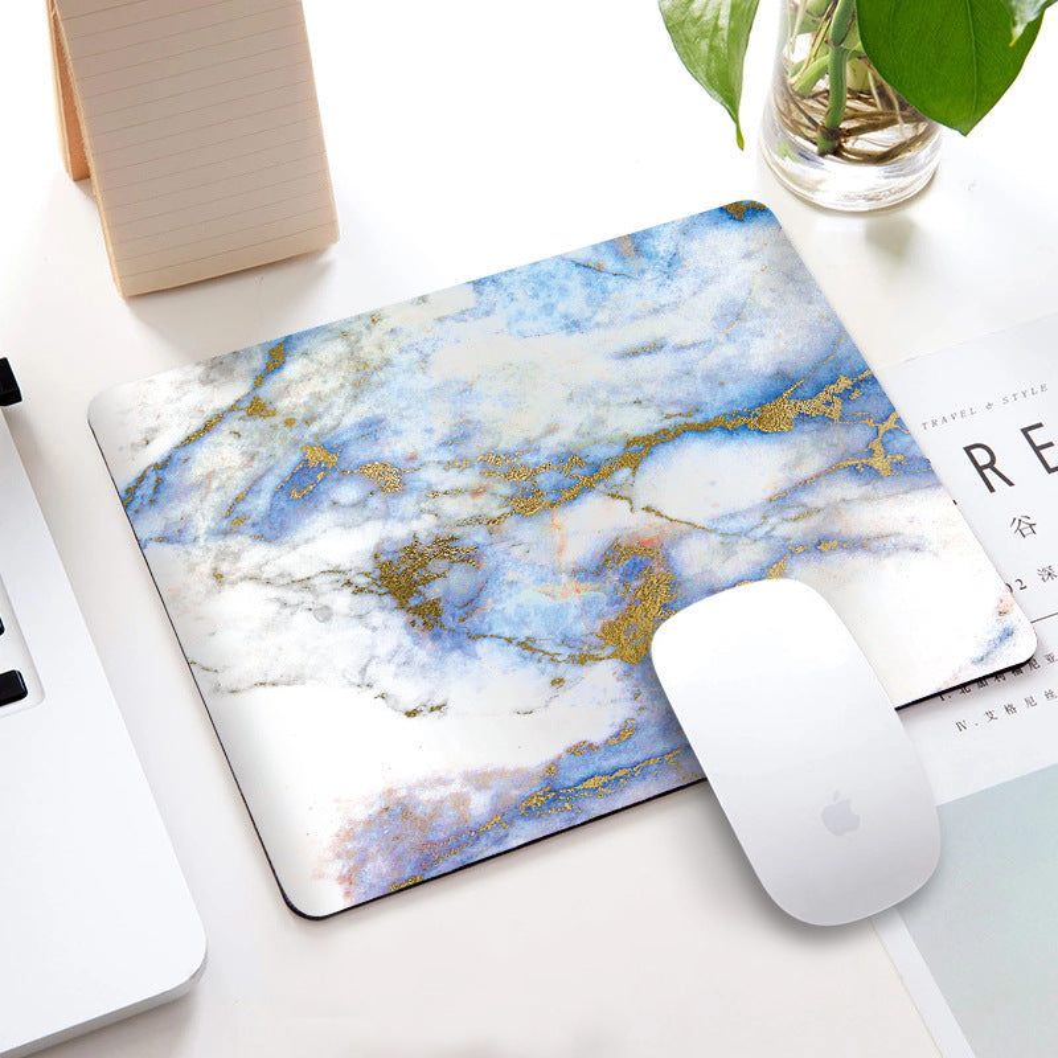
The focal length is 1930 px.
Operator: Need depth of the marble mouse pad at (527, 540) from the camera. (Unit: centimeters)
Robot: About 62.6 centimeters.
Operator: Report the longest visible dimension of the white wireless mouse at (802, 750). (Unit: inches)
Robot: Somewhere around 4.1 inches.
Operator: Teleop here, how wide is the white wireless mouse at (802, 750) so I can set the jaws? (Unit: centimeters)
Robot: Looks like 5.8 centimeters.
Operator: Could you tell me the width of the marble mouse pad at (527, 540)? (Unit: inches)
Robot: It measures about 9.6 inches.
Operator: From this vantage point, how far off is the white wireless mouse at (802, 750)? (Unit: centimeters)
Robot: I'd say 56.7 centimeters.
